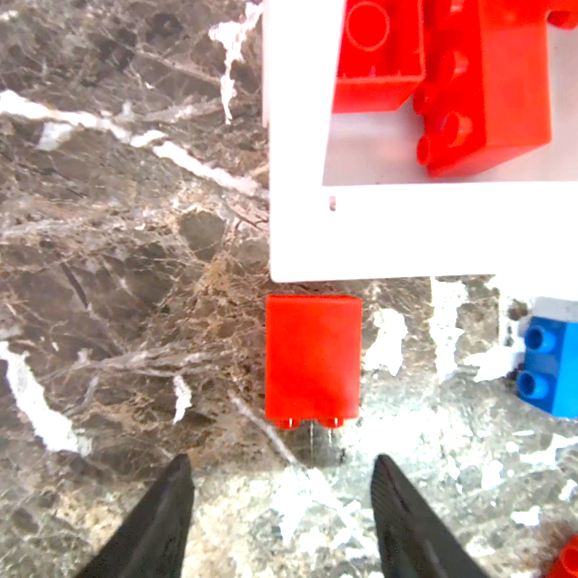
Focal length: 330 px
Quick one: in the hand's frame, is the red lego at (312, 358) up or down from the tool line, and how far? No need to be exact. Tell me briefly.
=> Roughly 2 centimeters up.
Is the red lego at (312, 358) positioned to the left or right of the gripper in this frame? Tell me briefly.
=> Easy: right.
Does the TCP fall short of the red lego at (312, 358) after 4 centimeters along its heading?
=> Nope.
